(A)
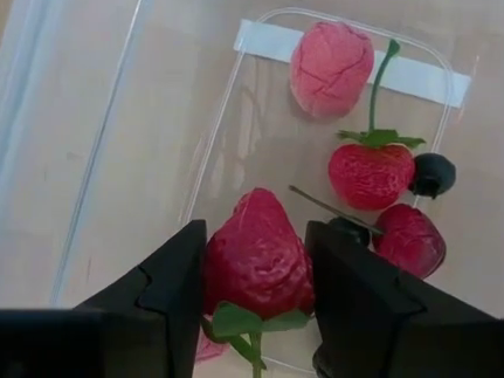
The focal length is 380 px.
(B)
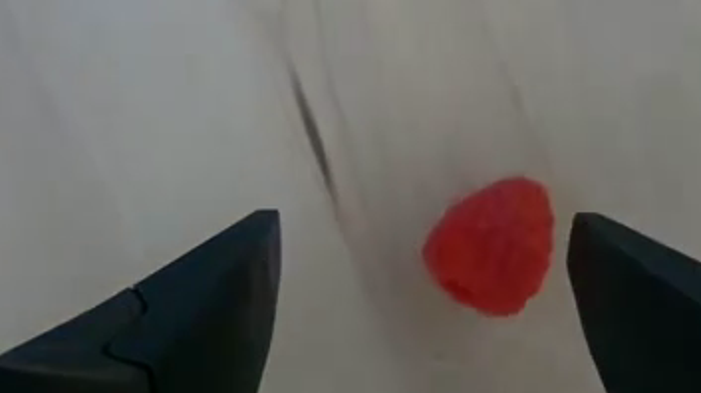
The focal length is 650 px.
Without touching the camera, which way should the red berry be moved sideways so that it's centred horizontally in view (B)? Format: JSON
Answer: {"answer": "left"}
